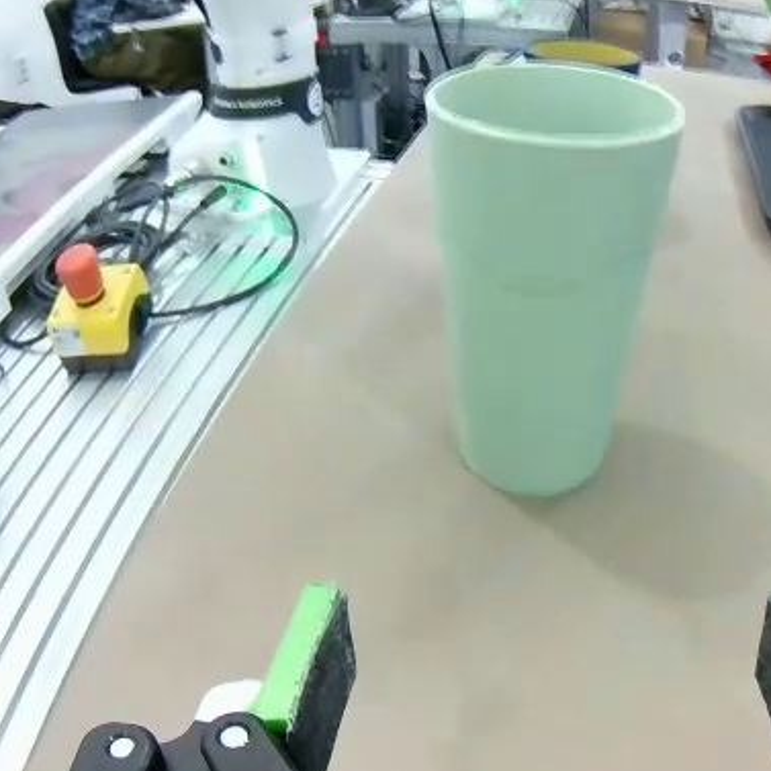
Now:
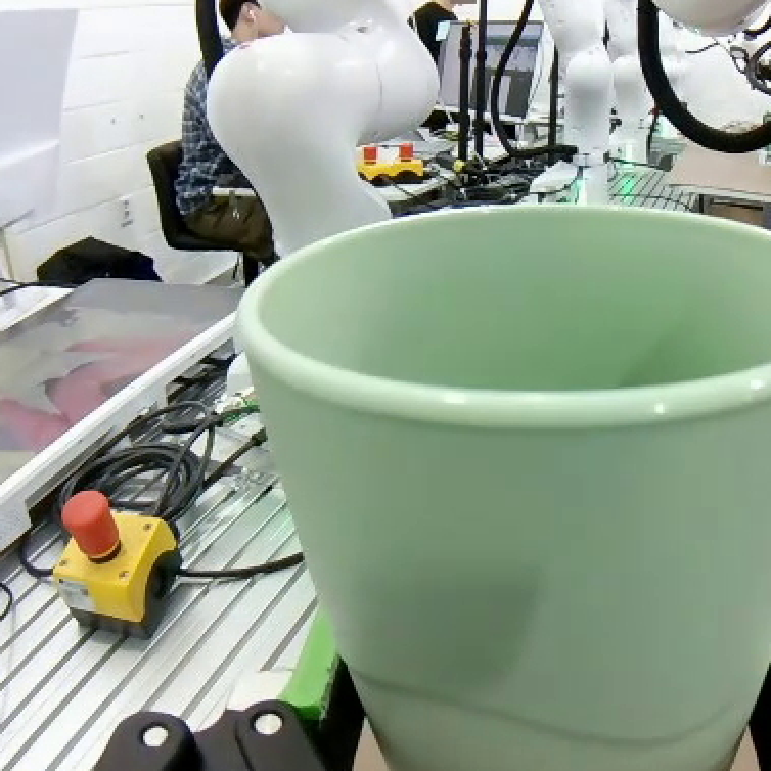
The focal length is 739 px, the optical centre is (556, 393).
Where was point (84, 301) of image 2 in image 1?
[20, 131]
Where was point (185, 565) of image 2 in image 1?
[156, 309]
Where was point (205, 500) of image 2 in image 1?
[161, 263]
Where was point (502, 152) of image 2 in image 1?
out of view
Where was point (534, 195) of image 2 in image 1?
out of view
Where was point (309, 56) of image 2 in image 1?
out of view
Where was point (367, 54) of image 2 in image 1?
out of view
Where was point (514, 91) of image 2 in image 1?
out of view
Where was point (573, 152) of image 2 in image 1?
out of view
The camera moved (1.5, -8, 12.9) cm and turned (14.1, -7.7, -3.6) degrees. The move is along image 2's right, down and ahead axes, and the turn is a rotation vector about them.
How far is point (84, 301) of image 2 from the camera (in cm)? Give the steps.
Match in image 1: (20, 131)
Lens distortion: too large to triangulate
Depth by eye: about 93.3 cm
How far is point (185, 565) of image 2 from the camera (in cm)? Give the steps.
Match in image 1: (156, 309)
Lens distortion: too large to triangulate
Depth by eye: about 55.5 cm
